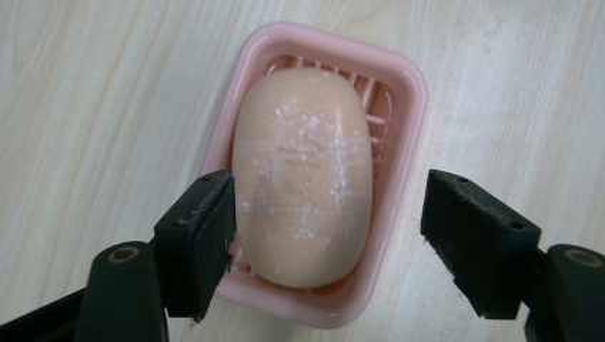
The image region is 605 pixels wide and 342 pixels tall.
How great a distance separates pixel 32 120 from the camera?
0.167 meters

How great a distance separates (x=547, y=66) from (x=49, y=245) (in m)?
0.282

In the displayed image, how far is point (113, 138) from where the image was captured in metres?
0.165

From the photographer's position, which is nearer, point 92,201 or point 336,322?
point 336,322

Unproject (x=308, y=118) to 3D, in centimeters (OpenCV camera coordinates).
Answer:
(0.2, -2.0, 11.9)

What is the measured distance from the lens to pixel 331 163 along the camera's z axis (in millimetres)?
117

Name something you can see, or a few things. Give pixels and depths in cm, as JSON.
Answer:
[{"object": "pink soap dish", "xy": [408, 113], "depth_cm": 13.3}]

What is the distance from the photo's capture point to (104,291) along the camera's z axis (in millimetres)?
54

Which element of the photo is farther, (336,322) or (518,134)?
(518,134)

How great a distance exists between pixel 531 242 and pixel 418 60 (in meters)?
0.125

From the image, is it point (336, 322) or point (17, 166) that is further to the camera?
point (17, 166)

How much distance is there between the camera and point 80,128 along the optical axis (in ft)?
0.544

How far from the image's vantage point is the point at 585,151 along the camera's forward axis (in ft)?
0.527

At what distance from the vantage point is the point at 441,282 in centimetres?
15.9

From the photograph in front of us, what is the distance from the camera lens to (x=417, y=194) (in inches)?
6.36

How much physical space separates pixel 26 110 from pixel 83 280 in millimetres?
97

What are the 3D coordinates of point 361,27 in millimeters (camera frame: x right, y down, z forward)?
(32, -77, 165)

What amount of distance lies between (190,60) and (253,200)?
9.4cm
